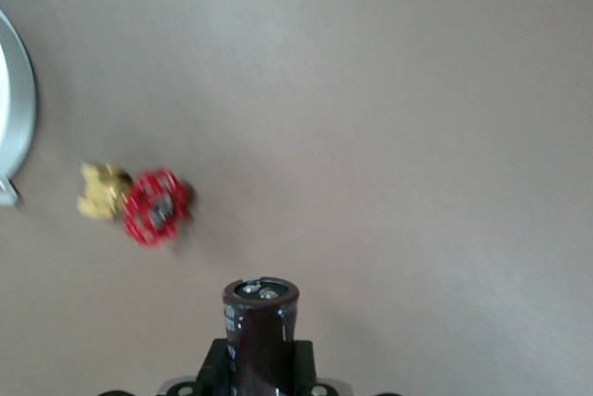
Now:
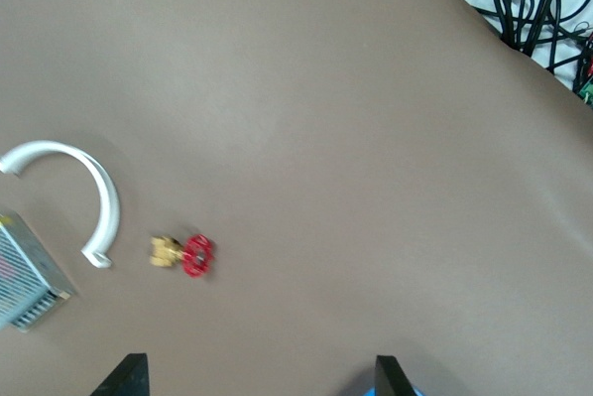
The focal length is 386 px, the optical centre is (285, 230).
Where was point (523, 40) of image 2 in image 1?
out of view
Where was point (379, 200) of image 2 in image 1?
[502, 156]
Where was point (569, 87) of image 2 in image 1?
out of view
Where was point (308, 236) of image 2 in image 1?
[359, 203]
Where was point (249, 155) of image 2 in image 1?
[274, 36]
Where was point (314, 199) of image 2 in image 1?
[382, 137]
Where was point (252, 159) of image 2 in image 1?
[279, 44]
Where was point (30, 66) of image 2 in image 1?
out of view
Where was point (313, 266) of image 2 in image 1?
[359, 256]
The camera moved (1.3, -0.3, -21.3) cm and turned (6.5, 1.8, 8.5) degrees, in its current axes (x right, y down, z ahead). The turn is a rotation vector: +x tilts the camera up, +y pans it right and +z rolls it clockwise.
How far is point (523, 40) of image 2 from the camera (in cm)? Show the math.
In image 1: out of view, so can't triangulate
Depth ≈ 45.1 cm
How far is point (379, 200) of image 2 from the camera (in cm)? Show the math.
In image 1: (502, 156)
Lens distortion: small
Corrected for the turn = (502, 156) rotated by (-6.5, -1.8, -8.5) degrees = (473, 172)
Shift in x = 473 - 379 = 94 px
Pixels from centre = 473 - 285 = 188 px
Depth = (focal length * move right - pixels from centre * move ahead) / shift = (386 * 1.3 - 188 * (-21.3)) / 94 = (501.8 - (-4004.4)) / 94 = 4506.2 / 94 = 47.9 cm
